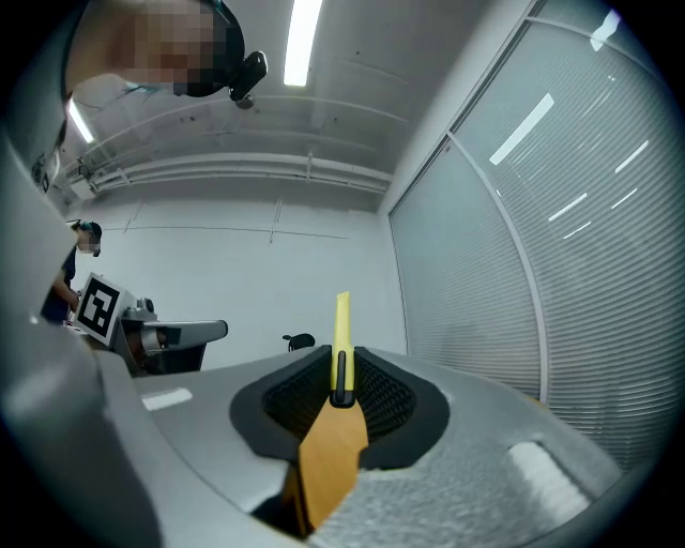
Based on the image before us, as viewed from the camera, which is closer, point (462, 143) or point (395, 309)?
point (462, 143)

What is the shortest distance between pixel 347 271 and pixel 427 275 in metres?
0.809

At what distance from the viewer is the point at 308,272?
159.6cm

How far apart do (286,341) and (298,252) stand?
0.889m

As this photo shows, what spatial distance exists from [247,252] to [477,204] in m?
1.935

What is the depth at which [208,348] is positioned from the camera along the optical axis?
112.2 cm

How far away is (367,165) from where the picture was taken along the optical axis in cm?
212.0

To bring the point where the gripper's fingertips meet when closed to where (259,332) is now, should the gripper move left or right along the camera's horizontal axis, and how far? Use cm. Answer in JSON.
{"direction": "left", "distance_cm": 75.5}

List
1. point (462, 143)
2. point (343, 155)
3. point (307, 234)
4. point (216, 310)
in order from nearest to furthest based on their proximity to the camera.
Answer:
point (462, 143), point (216, 310), point (307, 234), point (343, 155)

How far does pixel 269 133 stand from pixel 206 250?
4.960ft

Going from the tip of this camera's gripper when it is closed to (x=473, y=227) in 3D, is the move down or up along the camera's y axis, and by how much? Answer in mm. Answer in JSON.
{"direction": "up", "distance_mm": 307}

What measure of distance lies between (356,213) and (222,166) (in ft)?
5.519

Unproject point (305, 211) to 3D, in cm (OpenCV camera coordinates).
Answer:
(-47.3, -71.8, 184.6)

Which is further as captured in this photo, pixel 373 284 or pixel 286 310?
pixel 373 284

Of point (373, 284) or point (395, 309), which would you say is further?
point (373, 284)

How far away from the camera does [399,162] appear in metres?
1.511

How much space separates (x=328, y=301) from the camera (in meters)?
1.538

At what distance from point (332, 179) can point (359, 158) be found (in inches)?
31.50

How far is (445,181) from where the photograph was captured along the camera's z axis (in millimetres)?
962

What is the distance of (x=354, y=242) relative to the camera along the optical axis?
184.6cm

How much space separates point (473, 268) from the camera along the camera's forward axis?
2.553 feet

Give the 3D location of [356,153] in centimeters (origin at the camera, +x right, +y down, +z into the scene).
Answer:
(16.5, -164.2, 196.6)

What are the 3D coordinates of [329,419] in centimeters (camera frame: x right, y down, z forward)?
(-6.0, 56.0, 48.5)

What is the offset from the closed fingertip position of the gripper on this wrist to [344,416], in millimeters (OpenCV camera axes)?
(3, 513, 396)

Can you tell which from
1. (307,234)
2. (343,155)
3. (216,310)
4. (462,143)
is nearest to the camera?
(462,143)

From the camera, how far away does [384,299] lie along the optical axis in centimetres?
168.2

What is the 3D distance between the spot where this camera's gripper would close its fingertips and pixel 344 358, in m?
0.012
